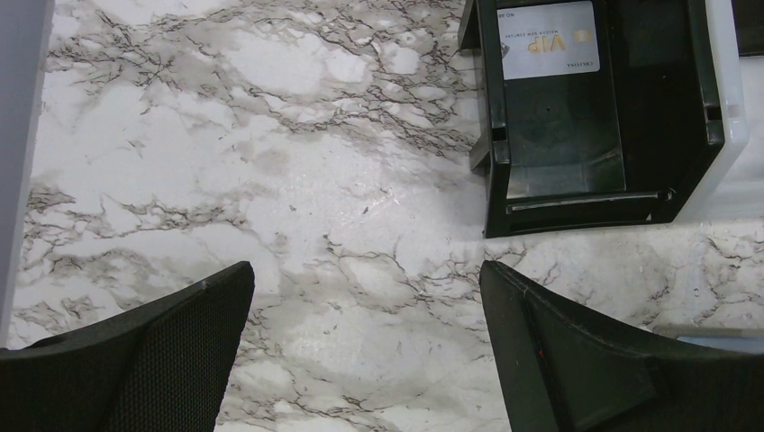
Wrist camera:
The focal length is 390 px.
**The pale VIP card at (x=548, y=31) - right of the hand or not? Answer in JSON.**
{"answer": true}

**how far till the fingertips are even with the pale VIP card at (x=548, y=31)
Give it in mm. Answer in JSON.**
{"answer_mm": 207}

